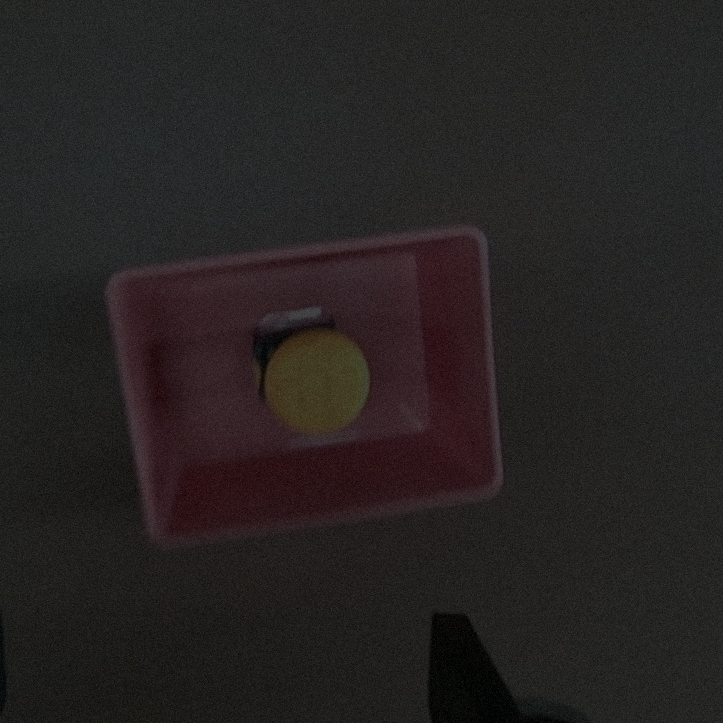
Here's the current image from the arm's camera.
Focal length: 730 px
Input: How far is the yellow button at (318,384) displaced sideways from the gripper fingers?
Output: 2.9 centimeters right.
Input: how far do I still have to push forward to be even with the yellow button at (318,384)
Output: 10.9 centimeters.
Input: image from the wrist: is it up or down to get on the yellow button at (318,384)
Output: Up.
